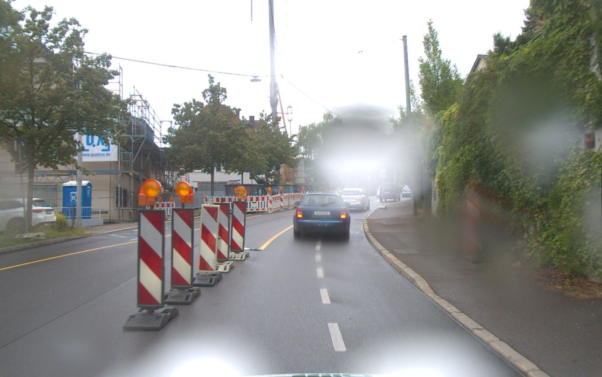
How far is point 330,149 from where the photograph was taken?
73.7 m

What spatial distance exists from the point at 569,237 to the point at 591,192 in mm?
836

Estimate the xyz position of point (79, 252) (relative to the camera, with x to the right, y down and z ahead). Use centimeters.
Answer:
(-577, 163, 1290)

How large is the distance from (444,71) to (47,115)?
52.6 feet

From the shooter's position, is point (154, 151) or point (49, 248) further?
point (154, 151)

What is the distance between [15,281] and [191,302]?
14.5 feet

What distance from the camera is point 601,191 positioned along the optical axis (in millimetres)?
7251

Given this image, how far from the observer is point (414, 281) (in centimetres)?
848

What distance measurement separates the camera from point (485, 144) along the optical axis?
10258mm

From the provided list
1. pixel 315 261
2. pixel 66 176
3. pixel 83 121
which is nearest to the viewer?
pixel 315 261

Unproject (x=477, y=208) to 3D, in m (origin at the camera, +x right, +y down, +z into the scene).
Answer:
(3.47, 0.44, 10.24)

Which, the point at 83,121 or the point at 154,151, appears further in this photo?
the point at 154,151

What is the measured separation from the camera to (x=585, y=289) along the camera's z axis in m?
7.05

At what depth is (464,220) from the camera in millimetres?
10922

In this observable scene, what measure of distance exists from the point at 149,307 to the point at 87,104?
11609 millimetres

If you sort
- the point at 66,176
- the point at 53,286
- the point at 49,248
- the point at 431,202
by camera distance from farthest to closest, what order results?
1. the point at 66,176
2. the point at 431,202
3. the point at 49,248
4. the point at 53,286

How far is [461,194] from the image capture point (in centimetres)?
1080

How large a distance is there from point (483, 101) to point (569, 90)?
9.20 ft

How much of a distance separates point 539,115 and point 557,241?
2.01m

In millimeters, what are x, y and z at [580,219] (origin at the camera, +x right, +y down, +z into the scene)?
(4110, 480, 7575)

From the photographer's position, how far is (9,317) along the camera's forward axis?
618 centimetres

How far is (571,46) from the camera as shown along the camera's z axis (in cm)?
767

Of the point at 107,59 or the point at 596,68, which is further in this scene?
the point at 107,59
